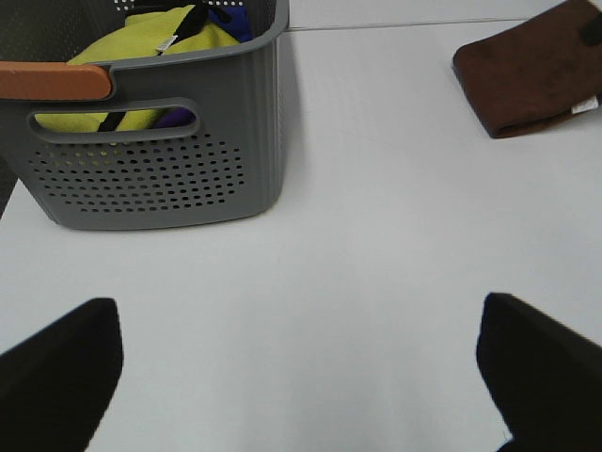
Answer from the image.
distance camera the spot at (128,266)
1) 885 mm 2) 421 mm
2
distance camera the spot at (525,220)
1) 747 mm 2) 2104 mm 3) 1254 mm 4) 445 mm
4
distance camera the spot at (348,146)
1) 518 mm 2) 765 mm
1
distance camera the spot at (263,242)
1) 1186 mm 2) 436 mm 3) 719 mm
2
